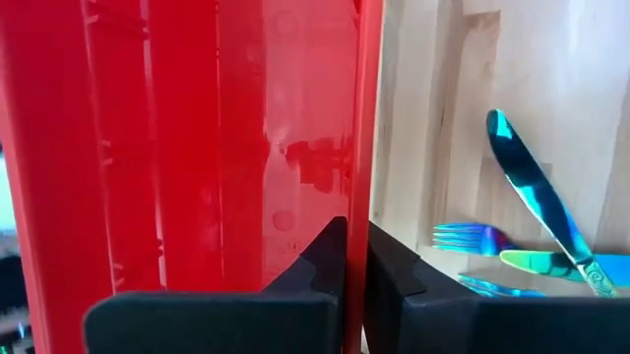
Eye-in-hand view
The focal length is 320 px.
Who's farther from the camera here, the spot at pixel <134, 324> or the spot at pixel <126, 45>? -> The spot at pixel <126, 45>
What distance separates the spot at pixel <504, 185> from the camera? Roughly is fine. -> 23 cm
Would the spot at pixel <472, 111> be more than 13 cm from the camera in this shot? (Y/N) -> Y
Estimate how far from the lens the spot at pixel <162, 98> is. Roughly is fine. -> 14 cm
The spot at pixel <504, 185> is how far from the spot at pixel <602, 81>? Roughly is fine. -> 8 cm
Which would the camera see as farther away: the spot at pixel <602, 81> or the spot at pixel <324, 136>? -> The spot at pixel <602, 81>
